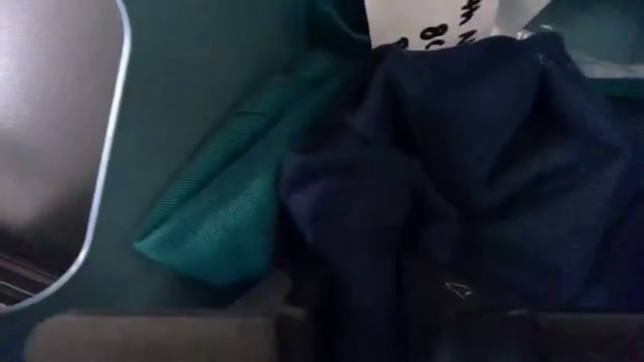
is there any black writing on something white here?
yes, near the top
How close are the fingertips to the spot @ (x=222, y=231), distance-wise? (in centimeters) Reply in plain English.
Straight-line range from the fingertips to the spot @ (x=222, y=231): 4.6 centimetres.
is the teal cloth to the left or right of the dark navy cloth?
left
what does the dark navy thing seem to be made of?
it looks like it's made of soft, crumpled fabric.
